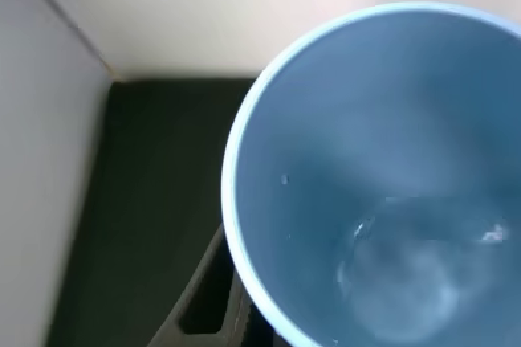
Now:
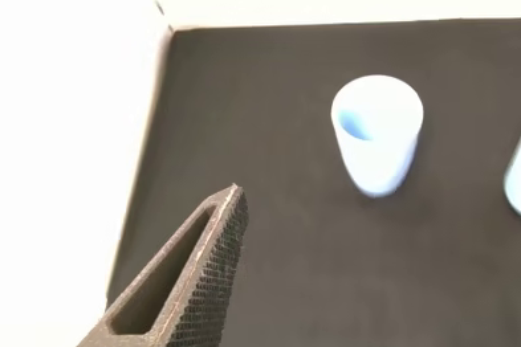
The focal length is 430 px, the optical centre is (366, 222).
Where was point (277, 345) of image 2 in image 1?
out of view
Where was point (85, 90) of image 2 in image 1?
out of view
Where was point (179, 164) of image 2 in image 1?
[114, 309]
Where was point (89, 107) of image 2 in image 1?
out of view
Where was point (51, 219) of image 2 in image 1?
out of view
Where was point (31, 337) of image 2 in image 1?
out of view
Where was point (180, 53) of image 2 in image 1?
[124, 112]
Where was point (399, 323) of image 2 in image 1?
out of view
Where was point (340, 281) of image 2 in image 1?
out of view
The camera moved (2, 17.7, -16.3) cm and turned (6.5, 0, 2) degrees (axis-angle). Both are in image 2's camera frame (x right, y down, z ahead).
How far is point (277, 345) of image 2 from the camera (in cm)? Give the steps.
Match in image 1: out of view, so can't triangulate
Estimated depth ~ 38.0 cm
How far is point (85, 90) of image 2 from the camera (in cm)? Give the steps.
Match in image 1: out of view, so can't triangulate
Estimated depth ~ 41.5 cm
